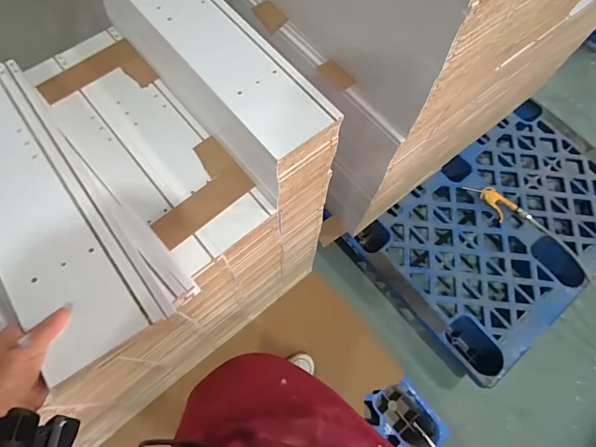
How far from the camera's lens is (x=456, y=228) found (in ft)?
4.379

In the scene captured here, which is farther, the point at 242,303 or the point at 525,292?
the point at 525,292

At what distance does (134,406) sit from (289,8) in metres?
1.024

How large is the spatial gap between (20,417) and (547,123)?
5.642ft

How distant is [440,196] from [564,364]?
0.694 meters

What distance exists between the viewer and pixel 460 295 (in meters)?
1.262

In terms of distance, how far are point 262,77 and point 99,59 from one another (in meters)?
0.427

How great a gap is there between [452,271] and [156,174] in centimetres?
98.5

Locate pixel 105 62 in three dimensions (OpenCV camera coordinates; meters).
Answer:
(-0.391, -0.327, 0.782)

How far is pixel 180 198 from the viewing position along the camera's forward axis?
2.219ft

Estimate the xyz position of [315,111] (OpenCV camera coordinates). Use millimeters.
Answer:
(25, -161, 557)

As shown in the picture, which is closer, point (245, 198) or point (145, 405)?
point (245, 198)

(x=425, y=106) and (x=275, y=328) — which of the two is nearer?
(x=425, y=106)

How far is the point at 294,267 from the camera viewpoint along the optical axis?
1.060 m

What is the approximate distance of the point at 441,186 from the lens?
1384 mm

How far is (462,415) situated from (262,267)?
2.930 feet

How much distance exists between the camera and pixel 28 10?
6.750ft

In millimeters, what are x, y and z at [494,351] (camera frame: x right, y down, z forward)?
(611, 397, 1200)

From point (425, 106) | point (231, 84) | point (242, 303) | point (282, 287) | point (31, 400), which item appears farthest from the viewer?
point (282, 287)

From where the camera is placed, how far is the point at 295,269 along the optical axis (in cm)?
108.8

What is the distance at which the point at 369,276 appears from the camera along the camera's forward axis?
4.538 ft

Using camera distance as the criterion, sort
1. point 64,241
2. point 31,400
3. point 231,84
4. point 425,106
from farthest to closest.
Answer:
point 425,106, point 231,84, point 64,241, point 31,400

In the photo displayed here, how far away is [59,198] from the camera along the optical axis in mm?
491
